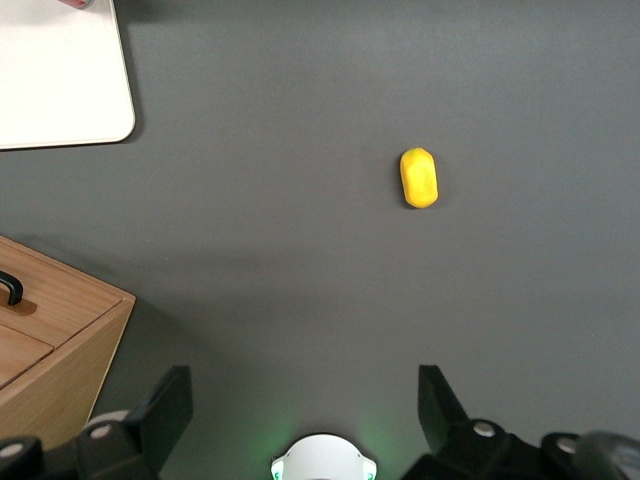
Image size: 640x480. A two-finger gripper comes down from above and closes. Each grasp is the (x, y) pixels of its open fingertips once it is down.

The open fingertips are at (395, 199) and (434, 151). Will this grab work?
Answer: Yes

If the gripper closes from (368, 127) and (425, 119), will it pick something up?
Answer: No

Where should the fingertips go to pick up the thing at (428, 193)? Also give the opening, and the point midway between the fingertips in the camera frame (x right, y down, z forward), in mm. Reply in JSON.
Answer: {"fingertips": [[393, 181], [438, 173]], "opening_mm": 63, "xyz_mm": [127, -88, 536]}

